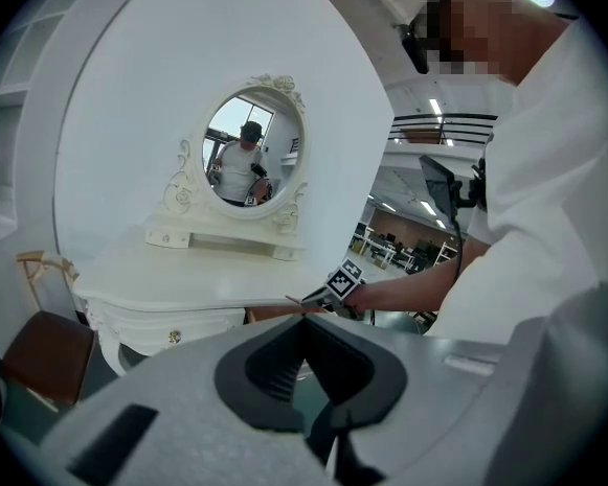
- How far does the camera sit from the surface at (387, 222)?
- 5626 millimetres.
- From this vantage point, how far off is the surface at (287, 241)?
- 817 millimetres.
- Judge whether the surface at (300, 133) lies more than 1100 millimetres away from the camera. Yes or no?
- No.
